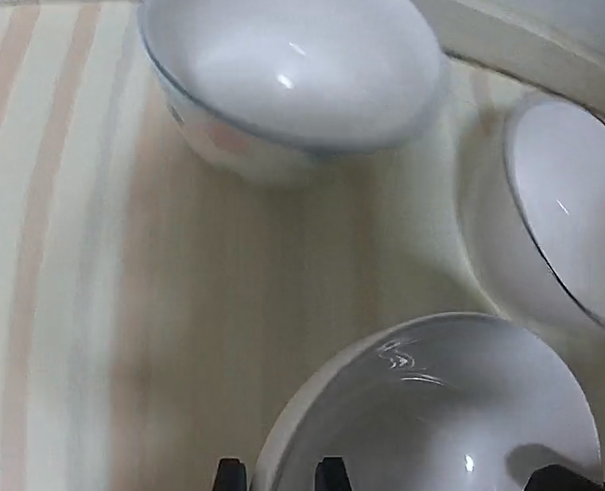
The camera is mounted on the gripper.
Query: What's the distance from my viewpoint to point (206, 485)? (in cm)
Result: about 17.2cm
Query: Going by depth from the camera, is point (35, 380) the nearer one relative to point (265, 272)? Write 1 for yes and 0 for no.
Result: 1
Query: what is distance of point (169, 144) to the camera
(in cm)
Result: about 21.3cm
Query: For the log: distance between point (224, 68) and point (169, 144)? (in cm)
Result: about 5.3cm
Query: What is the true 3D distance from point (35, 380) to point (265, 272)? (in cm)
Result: about 10.6cm
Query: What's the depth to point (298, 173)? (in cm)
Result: about 22.3cm
